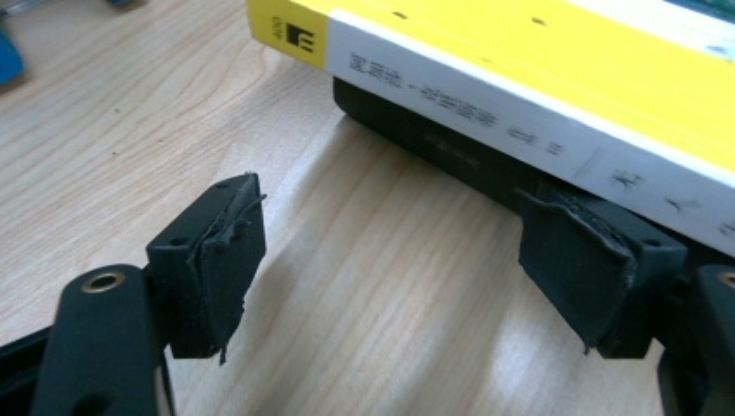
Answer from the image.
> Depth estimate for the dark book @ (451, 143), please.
around 11.1cm
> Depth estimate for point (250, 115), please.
around 13.3cm
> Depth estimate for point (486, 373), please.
around 9.9cm
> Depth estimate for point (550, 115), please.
around 6.9cm
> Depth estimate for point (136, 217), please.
around 11.1cm
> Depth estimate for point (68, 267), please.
around 10.2cm
